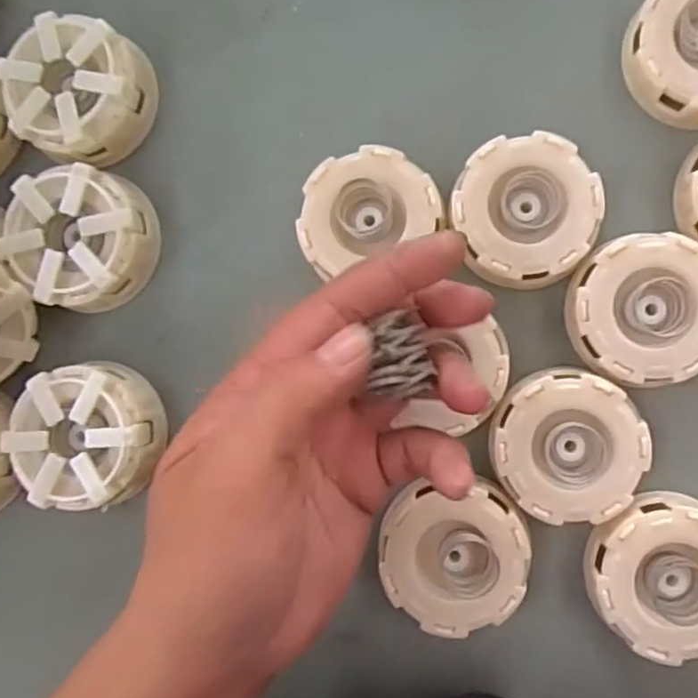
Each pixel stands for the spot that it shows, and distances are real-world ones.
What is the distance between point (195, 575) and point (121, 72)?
209 millimetres

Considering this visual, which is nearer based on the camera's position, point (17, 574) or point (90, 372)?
point (90, 372)

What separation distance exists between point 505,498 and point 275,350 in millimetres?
124

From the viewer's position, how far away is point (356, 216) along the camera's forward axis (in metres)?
0.28

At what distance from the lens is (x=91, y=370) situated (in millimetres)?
287

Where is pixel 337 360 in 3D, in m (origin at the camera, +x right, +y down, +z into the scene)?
(-0.003, 0.003, 0.197)

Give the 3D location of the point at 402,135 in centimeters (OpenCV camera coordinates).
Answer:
(2.5, -9.7, 29.7)

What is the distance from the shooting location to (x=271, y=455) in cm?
18.8

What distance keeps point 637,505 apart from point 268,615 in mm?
153

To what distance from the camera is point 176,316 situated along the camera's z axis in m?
0.32

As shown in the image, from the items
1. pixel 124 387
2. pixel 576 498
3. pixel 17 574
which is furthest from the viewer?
pixel 17 574

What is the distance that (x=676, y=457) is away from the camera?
272 millimetres

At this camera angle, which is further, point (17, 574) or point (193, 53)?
point (17, 574)

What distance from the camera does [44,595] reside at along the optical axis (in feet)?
1.23

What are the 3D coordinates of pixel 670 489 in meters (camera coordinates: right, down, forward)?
(0.136, 0.059, 0.270)

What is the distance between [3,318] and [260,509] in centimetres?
16.1

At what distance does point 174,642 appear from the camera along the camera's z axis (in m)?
0.20

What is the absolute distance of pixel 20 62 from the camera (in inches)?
11.37

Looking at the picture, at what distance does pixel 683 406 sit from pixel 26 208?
0.958 ft

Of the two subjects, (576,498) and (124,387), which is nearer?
(576,498)

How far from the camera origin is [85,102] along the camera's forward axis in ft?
0.94

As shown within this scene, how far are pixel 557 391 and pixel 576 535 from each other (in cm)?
6.6

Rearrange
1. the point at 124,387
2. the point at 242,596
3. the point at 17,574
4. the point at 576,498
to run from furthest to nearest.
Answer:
the point at 17,574
the point at 124,387
the point at 576,498
the point at 242,596
